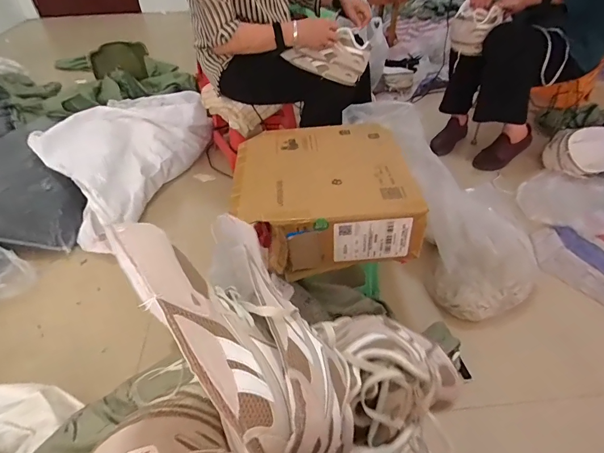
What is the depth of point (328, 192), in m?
0.798
